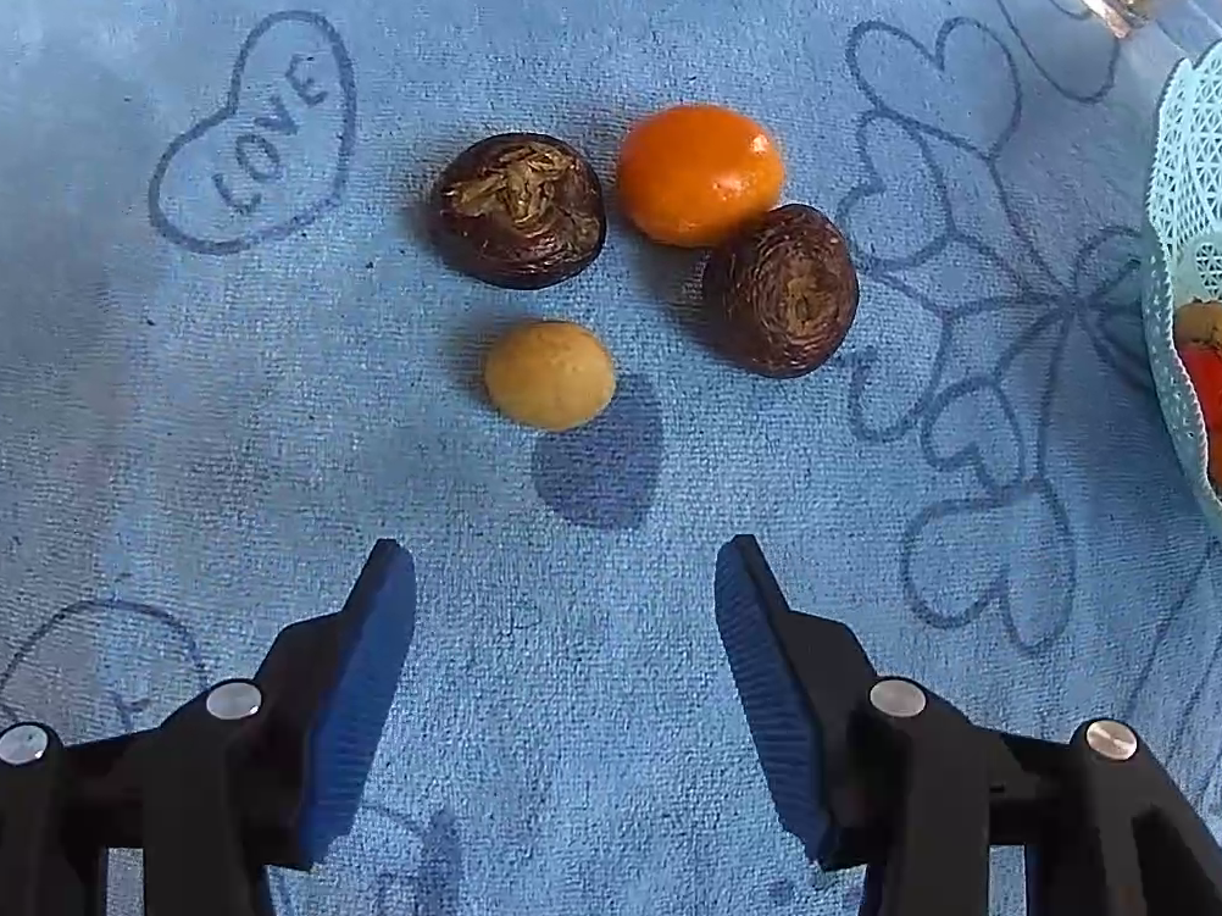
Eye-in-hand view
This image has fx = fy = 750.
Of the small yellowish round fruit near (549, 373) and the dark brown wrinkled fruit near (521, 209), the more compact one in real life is the small yellowish round fruit.
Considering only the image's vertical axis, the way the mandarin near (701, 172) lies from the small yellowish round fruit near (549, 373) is up.
